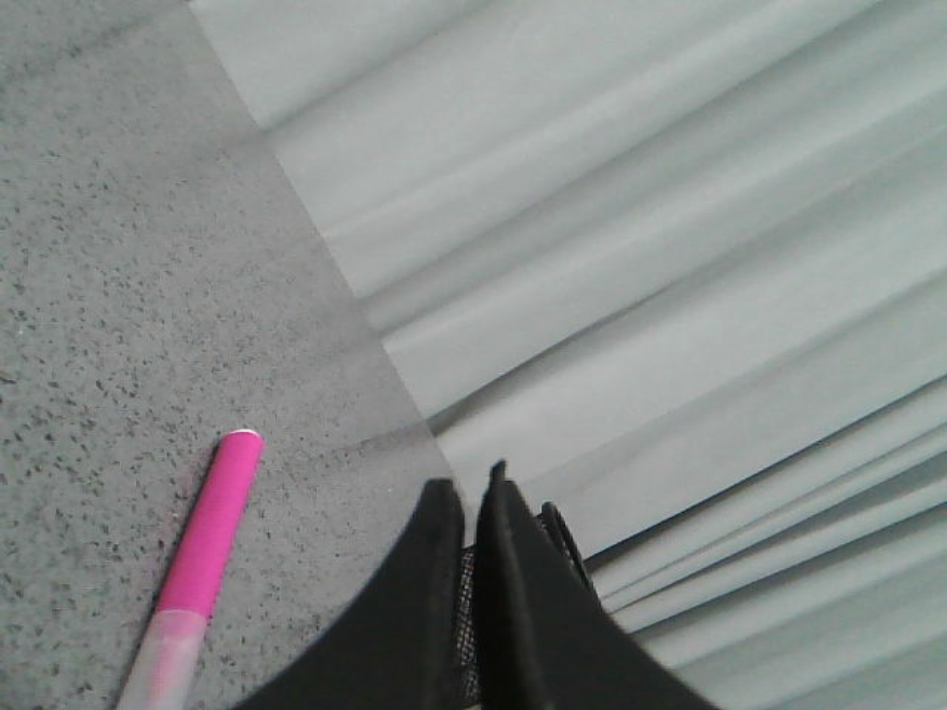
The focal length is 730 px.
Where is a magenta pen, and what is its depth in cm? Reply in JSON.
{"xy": [209, 549], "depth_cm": 23.0}
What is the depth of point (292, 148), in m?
0.602
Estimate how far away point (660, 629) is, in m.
0.835
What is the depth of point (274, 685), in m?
0.063
